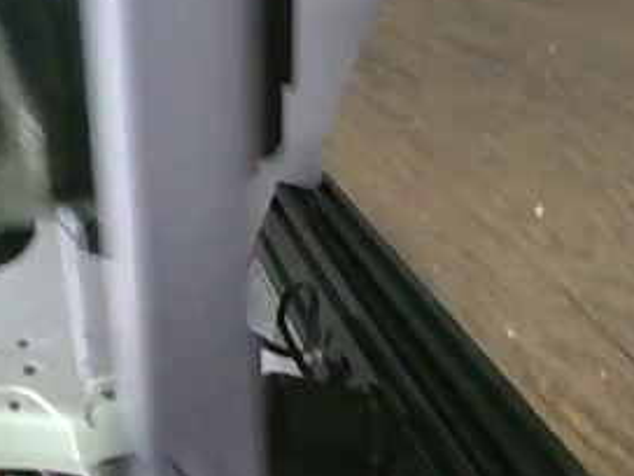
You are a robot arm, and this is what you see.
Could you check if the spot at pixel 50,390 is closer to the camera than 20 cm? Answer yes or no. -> No
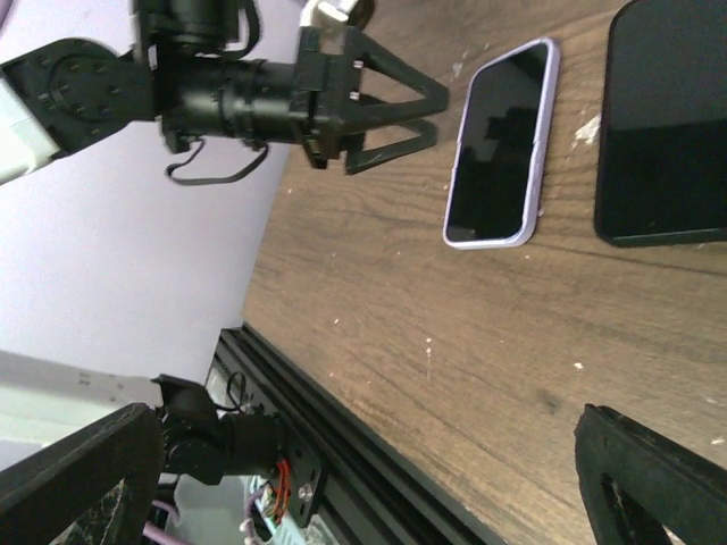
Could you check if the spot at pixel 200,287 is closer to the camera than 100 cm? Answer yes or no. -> Yes
